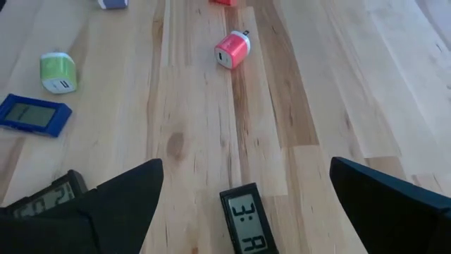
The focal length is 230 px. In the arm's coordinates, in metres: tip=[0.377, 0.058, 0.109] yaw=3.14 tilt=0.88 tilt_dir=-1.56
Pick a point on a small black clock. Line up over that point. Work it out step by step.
Small black clock: pixel (242, 229)
Spot straight below the gripper: (243, 207)
Gap right in the image ~ -0.001 m
Gap up in the image ~ -0.017 m
Image right, in the arm's axes = (cos(yaw), sin(yaw)) = (cos(3.14), sin(3.14)) = (-1.000, 0.002)
Image up, in the arm's axes = (-sin(yaw), cos(yaw)) = (-0.002, -1.000)
Move = gap right * image right + gap up * image up = -0.001 * (-1.000, 0.002) + (-0.017) * (-0.002, -1.000) = (0.001, 0.017) m
Goal = tip + move = (0.377, 0.058) + (0.001, 0.017) = (0.378, 0.075) m
Distance to move = sqrt(0.001**2 + 0.017**2) = 0.017 m
Lined up before moving (within 0.02 m)? 0.017 < 0.02, so yes
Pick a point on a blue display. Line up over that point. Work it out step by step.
Blue display: pixel (32, 115)
Spot straight below the gripper: (243, 207)
Gap right in the image ~ -0.218 m
Gap up in the image ~ 0.089 m
Image right, in the arm's axes = (cos(yaw), sin(yaw)) = (cos(3.14), sin(3.14)) = (-1.000, 0.002)
Image up, in the arm's axes = (-sin(yaw), cos(yaw)) = (-0.002, -1.000)
Move = gap right * image right + gap up * image up = -0.218 * (-1.000, 0.002) + 0.089 * (-0.002, -1.000) = (0.218, -0.089) m
Goal = tip + move = (0.377, 0.058) + (0.218, -0.089) = (0.595, -0.031) m
Distance to move = sqrt(0.218**2 + (-0.089)**2) = 0.235 m
Lined up before moving (within 0.02 m)? 0.235 >= 0.02, so no
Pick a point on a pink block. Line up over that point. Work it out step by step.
Pink block: pixel (231, 49)
Spot straight below the gripper: (243, 207)
Gap right in the image ~ -0.011 m
Gap up in the image ~ 0.174 m
Image right, in the arm's axes = (cos(yaw), sin(yaw)) = (cos(3.14), sin(3.14)) = (-1.000, 0.002)
Image up, in the arm's axes = (-sin(yaw), cos(yaw)) = (-0.002, -1.000)
Move = gap right * image right + gap up * image up = -0.011 * (-1.000, 0.002) + 0.174 * (-0.002, -1.000) = (0.011, -0.174) m
Goal = tip + move = (0.377, 0.058) + (0.011, -0.174) = (0.388, -0.116) m
Distance to move = sqrt(0.011**2 + (-0.174)**2) = 0.174 m
Lined up before moving (within 0.02 m)? 0.174 >= 0.02, so no
